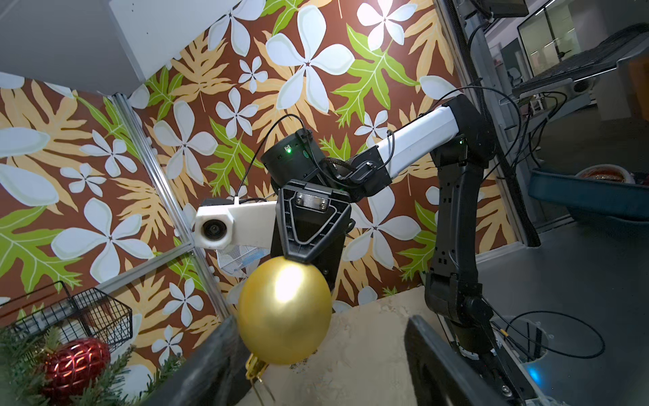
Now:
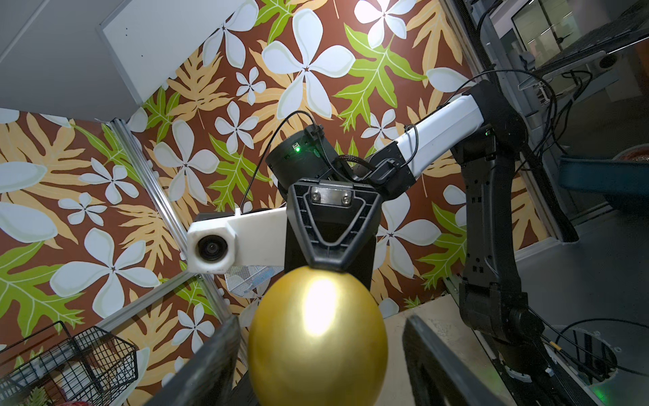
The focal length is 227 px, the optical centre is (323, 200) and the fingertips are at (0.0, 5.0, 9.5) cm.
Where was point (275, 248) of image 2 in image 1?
[265, 234]
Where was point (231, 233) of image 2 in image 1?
[230, 219]
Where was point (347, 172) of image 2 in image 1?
[332, 171]
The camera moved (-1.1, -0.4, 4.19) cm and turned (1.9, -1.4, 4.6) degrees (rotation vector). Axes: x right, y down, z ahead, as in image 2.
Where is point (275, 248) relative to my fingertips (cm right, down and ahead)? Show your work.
Match in image 1: (265, 234)
Lens distortion: small
With the camera's turn undone = (265, 234) rotated by (-1.9, 1.4, -4.6) degrees = (274, 246)
Shift in y = 246 − 248 = -2 px, too small to triangulate
Depth by eye ≈ 18.6 cm
Right of the camera ≈ -3.9 cm
Down from the camera ≈ 3.6 cm
From the fingertips = (right, down, depth) − fingertips = (-3.9, 3.6, 18.6) − (0.0, 5.0, 9.5) = (-3.9, -1.4, 9.1) cm
Between the fingers? no
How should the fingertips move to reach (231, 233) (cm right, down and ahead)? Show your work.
Match in image 1: (230, 219)
Lens distortion: small
With the camera's turn undone = (230, 219) rotated by (-1.9, 1.4, -4.6) degrees = (238, 234)
Shift in x = 238 − 231 = 7 px, too small to triangulate
Depth by eye ≈ 16.9 cm
Right of the camera ≈ -6.9 cm
Down from the camera ≈ 2.3 cm
From the fingertips = (right, down, depth) − fingertips = (-6.9, 2.3, 16.9) − (0.0, 5.0, 9.5) = (-6.9, -2.7, 7.4) cm
Between the fingers? no
